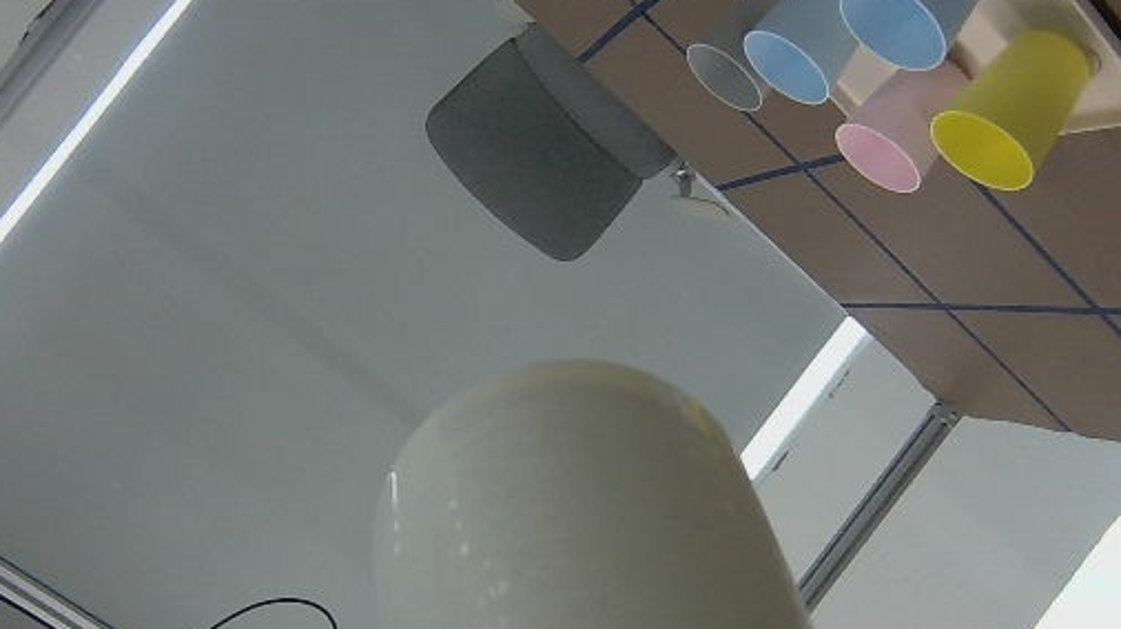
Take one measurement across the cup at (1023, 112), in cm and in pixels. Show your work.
True size: about 6.7 cm
Edges: (981, 70), (1053, 142)
Size in the image = sqrt((1053 - 981)^2 + (142 - 70)^2) = 102 px
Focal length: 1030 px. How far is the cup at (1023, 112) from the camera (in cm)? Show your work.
Distance = focal length * true size / size in the image = 1030 * 6.7 / 102 = 67.7 cm
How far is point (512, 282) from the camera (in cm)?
245.3
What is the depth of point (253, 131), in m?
2.325
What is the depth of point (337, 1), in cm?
231.5
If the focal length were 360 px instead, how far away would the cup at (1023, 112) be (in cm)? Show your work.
Distance = focal length * true size / size in the image = 360 * 6.7 / 102 = 23.6 cm
